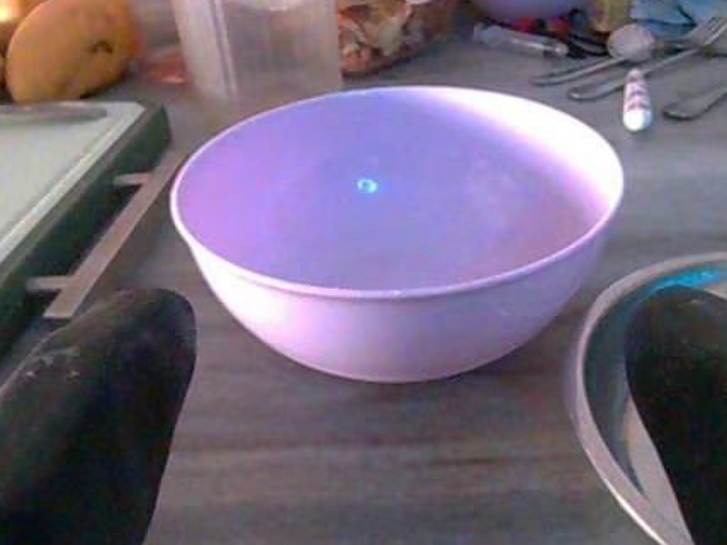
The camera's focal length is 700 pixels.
<question>how far away is the surface at (354, 282) from the purple bowl at pixel (396, 221)
[cm]</question>
<answer>~3.3cm</answer>
<question>how far past the surface at (384, 145) is the surface at (19, 67), depth-wise
[cm]</question>
<answer>~16.2cm</answer>
<question>Camera-to-purple bowl at pixel (396, 221) range (cm)?</question>
<answer>~27.4cm</answer>
<question>Now find how far the surface at (384, 145) is from the surface at (131, 53). [cm]</question>
<answer>~30.9cm</answer>
<question>In terms of distance to the camera, which is greater: the surface at (715, 53) or the surface at (350, 128)?</question>
<answer>The surface at (715, 53)</answer>
<question>Please report the distance between the lens and the surface at (354, 282). [cm]</question>
<answer>~26.0cm</answer>
<question>Quick one: depth of the surface at (456, 34) (cm)?</question>
<answer>~53.0cm</answer>
<question>Check: the surface at (131, 53) nearer than 110cm to camera? True or false?</question>
<answer>True</answer>
